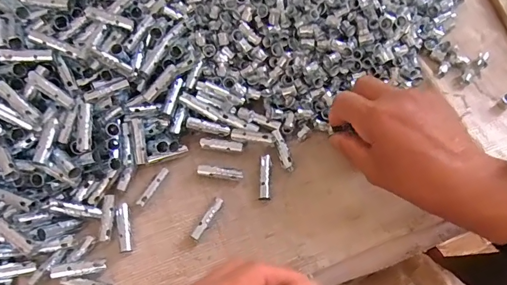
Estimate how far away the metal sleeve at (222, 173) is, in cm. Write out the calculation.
Opposite edges: (196, 169), (243, 175)
True size: about 4.1 cm
Size in the image = sqrt((243 - 196)^2 + (175 - 169)^2) = 47 px
Focal length: about 390 px
Distance = focal length * true size / size in the image = 390 * 4.1 / 47 = 34.0 cm
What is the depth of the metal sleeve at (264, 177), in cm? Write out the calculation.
Opposite edges: (265, 154), (264, 200)
True size: about 3.9 cm
Size in the image = sqrt((265 - 264)^2 + (200 - 154)^2) = 46 px
Distance = focal length * true size / size in the image = 390 * 3.9 / 46 = 33.1 cm
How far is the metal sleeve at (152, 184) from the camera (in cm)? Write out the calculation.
Opposite edges: (166, 168), (139, 205)
True size: about 3.9 cm
Size in the image = sqrt((166 - 139)^2 + (205 - 168)^2) = 46 px
Distance = focal length * true size / size in the image = 390 * 3.9 / 46 = 33.1 cm
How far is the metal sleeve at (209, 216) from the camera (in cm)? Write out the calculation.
Opposite edges: (221, 198), (193, 239)
True size: about 4.0 cm
Size in the image = sqrt((221 - 193)^2 + (239 - 198)^2) = 50 px
Distance = focal length * true size / size in the image = 390 * 4.0 / 50 = 31.2 cm
